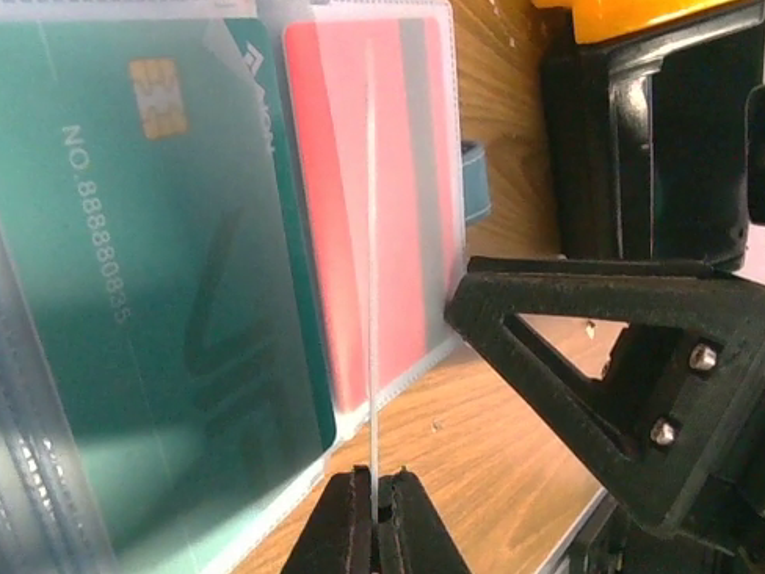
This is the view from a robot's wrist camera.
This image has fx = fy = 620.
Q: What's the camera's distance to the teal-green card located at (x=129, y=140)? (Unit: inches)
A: 3in
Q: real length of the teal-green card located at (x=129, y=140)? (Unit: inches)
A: 3in
